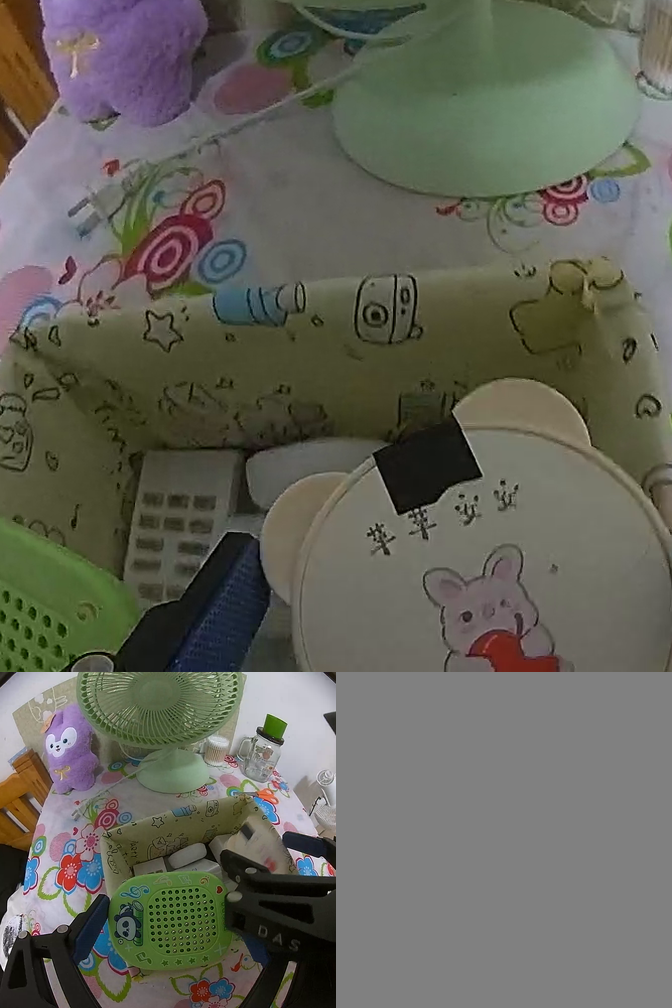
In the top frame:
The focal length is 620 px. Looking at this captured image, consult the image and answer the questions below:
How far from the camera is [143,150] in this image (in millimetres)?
393

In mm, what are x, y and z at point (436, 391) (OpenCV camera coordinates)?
(30, 17, 184)

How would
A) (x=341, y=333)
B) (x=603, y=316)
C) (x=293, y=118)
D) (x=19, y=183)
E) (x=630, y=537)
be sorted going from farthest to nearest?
(x=19, y=183), (x=293, y=118), (x=341, y=333), (x=603, y=316), (x=630, y=537)

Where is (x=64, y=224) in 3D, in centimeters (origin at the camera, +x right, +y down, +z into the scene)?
(-18.0, -7.3, 37.4)

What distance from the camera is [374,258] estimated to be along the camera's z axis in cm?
29.1

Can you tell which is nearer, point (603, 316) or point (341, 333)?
point (603, 316)

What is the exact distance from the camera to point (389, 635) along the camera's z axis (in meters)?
0.102

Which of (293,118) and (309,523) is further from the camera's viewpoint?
(293,118)

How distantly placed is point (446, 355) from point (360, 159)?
0.610 feet

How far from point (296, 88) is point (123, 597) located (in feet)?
1.125

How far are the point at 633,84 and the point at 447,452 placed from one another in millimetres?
293

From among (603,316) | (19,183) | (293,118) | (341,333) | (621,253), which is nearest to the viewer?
(603,316)

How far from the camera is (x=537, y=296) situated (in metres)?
0.148

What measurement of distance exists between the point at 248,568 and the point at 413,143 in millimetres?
251

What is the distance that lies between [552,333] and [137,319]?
11.8 centimetres

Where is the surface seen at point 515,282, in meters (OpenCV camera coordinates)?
(0.044, -0.014, 0.149)

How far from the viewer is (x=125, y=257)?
0.340 meters

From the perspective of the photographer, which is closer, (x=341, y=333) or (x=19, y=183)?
(x=341, y=333)

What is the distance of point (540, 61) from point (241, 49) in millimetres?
229

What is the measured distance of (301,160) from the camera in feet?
1.122

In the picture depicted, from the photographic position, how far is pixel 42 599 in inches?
4.47

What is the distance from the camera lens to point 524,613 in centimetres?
9.8

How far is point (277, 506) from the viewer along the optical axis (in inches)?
4.65
